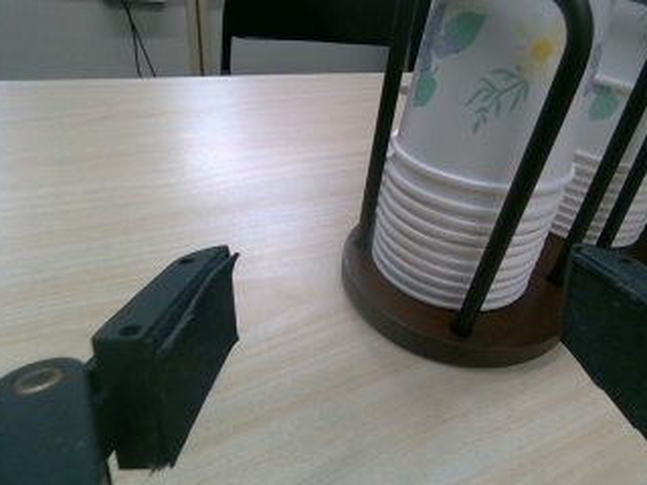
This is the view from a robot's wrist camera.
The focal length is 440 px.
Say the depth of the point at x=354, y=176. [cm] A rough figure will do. 30
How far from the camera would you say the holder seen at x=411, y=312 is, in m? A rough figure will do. 0.17
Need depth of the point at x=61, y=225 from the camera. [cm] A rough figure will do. 23
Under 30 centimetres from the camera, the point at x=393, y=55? yes
